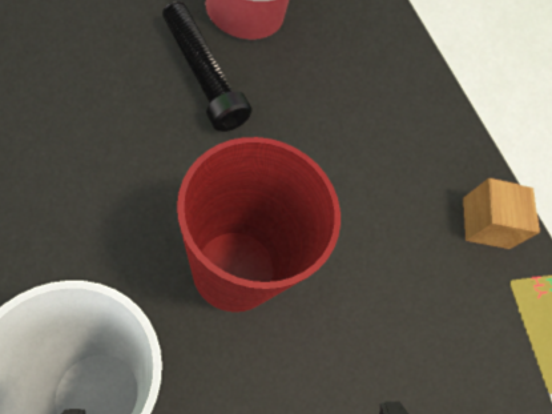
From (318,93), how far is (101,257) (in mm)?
209

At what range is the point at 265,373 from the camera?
0.303 m

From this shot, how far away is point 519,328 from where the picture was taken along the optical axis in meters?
0.351

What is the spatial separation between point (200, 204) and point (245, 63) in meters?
0.172

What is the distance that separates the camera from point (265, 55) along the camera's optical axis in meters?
0.407

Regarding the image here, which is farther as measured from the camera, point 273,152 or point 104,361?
point 104,361

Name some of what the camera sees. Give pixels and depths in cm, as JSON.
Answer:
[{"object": "cup", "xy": [256, 221], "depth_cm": 31.7}, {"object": "block", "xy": [500, 213], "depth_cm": 34.4}, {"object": "bolt", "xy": [206, 71], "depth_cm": 35.9}]

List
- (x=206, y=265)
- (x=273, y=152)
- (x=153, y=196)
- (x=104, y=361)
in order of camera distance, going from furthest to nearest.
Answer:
(x=153, y=196) > (x=104, y=361) > (x=273, y=152) > (x=206, y=265)

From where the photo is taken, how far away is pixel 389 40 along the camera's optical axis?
0.443m

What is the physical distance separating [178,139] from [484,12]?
1.697 m

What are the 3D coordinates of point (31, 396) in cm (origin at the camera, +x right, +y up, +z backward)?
(-11.7, -9.0, -23.7)

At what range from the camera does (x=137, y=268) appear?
1.031 ft

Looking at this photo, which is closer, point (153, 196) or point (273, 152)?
point (273, 152)

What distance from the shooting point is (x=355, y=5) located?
1.484 ft

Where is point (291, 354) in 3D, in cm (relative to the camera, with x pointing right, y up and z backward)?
(1.0, -9.2, -31.1)

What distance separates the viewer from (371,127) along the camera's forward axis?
1.308 ft

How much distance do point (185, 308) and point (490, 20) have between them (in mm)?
1758

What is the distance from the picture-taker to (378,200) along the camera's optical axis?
14.62 inches
